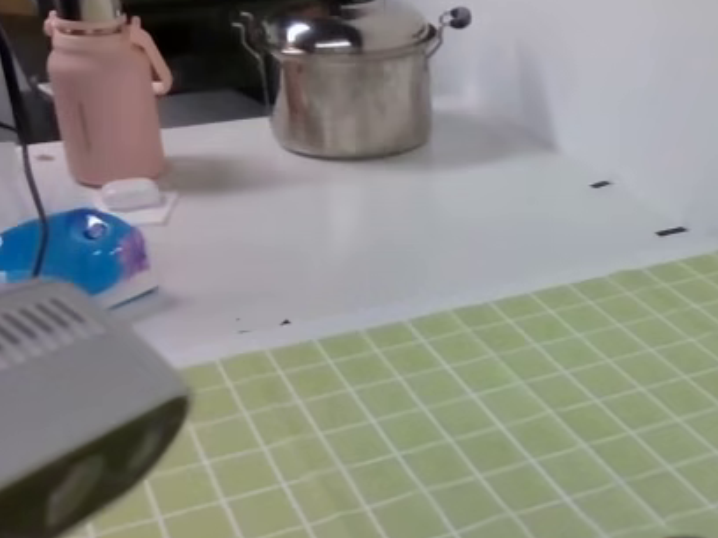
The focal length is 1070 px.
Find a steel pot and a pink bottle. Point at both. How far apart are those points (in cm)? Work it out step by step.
Steel pot: at (351, 55), depth ~ 121.2 cm
Pink bottle: at (104, 60), depth ~ 112.7 cm
Difference in the image plane ~ 24.6 cm
Depth difference = 121.2 - 112.7 = 8.5 cm
Total distance = sqrt(difference in the image plane**2 + depth difference**2) = sqrt(24.6**2 + 8.5**2) = 26.0 cm
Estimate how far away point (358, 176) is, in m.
1.211
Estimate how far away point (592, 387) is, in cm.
80.2
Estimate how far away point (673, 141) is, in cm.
108.1
